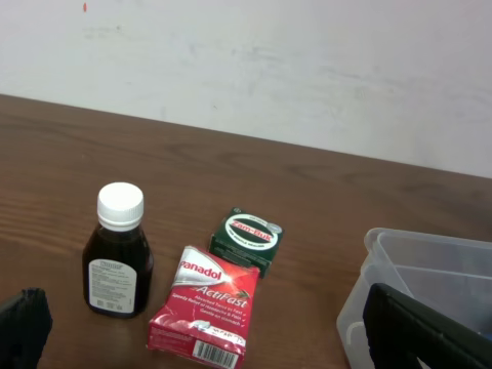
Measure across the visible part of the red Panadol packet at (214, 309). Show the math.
True size ≈ 6.2 cm
Edges: (169, 297), (250, 319)
Size in the image = √((250 - 169)² + (319 - 297)²) = 84 px
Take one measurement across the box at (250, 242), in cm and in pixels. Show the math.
True size ≈ 6.0 cm
Edges: (219, 227), (275, 254)
Size in the image = √((275 - 219)² + (254 - 227)²) = 62 px
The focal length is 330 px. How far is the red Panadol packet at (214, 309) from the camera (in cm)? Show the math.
Distance = focal length × true size / size in the image = 330 × 6.2 / 84 = 24.4 cm
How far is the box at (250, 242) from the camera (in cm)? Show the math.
Distance = focal length × true size / size in the image = 330 × 6.0 / 62 = 31.9 cm
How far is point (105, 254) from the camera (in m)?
0.231
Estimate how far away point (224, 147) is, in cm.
56.4
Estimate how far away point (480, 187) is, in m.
0.609
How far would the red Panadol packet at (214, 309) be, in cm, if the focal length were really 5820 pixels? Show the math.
Distance = focal length × true size / size in the image = 5820 × 6.2 / 84 = 429.6 cm
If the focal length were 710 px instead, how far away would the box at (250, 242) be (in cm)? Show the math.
Distance = focal length × true size / size in the image = 710 × 6.0 / 62 = 68.7 cm
